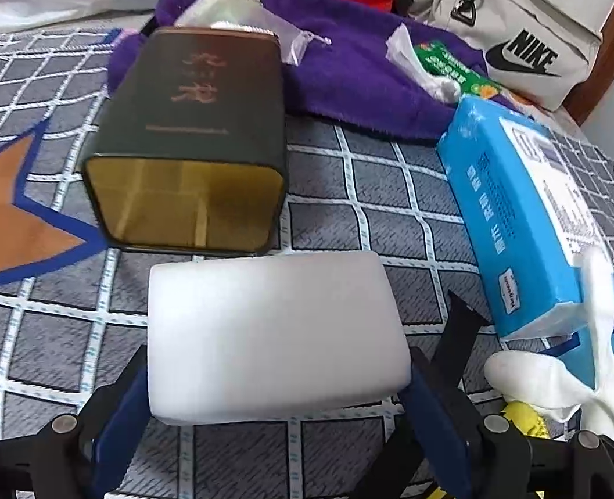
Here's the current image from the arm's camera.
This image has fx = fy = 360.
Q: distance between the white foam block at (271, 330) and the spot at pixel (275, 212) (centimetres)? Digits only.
5.8
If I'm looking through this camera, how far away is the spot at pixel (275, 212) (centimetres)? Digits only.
14.5
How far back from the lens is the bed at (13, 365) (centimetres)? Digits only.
10.9
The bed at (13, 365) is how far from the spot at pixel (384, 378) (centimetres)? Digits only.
14.9
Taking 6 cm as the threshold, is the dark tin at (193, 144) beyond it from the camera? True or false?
True.
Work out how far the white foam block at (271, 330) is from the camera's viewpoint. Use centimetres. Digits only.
10.2
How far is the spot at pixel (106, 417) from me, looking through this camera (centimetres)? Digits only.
7.0
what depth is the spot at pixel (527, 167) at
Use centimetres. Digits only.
18.4
